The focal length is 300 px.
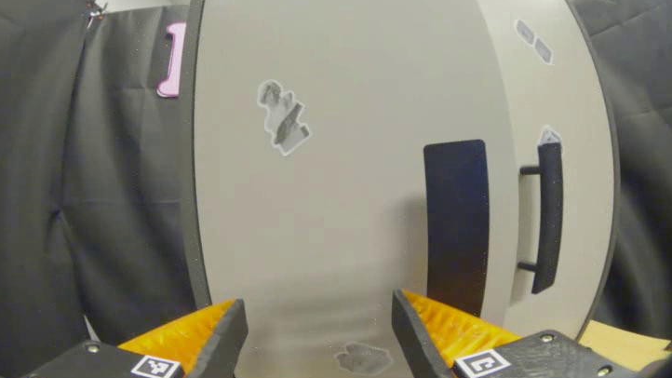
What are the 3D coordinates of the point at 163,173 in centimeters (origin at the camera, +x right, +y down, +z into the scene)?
(-50.7, -3.7, 77.0)

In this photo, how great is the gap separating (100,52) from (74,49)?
112mm

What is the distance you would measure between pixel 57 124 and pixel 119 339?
0.837m

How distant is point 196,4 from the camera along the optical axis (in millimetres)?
229

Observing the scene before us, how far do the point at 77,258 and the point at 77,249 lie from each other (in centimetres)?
3.6

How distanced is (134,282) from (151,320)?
0.521 feet

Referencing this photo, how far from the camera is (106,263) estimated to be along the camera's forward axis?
2.271 feet

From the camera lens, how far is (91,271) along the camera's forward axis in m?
0.670

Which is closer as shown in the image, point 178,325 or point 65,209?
point 178,325

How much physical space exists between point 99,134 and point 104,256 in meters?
0.437

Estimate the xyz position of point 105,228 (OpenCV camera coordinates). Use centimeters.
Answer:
(-68.6, 16.7, 69.7)

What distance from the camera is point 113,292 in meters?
0.694

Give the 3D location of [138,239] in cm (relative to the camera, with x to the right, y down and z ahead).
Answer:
(-57.8, 19.4, 73.4)

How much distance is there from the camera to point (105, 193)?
703mm

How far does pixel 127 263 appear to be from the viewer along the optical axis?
71.8cm

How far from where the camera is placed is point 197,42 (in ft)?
0.764

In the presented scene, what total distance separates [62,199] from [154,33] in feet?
2.420

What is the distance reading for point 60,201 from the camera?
0.626 metres

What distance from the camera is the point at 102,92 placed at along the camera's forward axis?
0.703 metres
